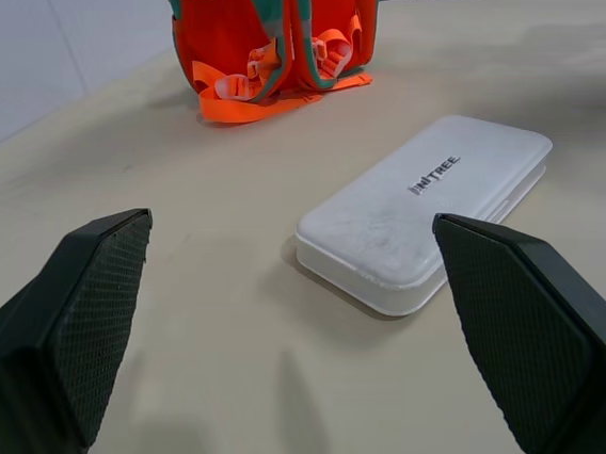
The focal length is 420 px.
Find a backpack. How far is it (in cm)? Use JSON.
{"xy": [282, 37], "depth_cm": 37.0}
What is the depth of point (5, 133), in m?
0.551
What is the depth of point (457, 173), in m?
0.230
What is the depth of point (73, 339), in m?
0.062
